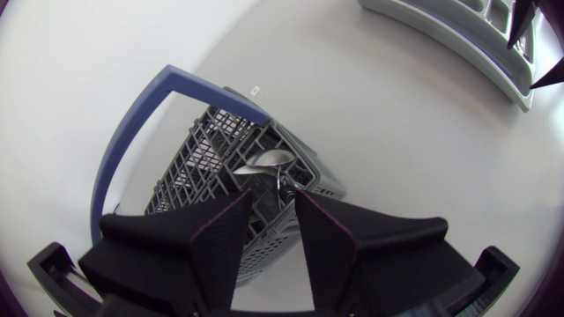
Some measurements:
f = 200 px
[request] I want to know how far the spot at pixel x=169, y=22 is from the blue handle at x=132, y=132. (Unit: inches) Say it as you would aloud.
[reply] nineteen inches
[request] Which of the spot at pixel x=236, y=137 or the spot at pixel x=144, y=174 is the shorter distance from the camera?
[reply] the spot at pixel x=236, y=137
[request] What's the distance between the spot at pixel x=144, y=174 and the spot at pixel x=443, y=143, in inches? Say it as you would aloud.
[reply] twenty-eight inches
